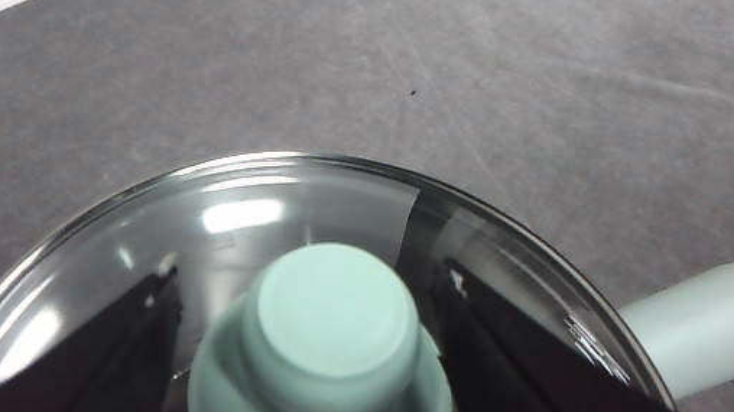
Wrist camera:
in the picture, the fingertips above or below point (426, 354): above
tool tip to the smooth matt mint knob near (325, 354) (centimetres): 2.2
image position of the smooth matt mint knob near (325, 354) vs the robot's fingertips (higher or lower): lower
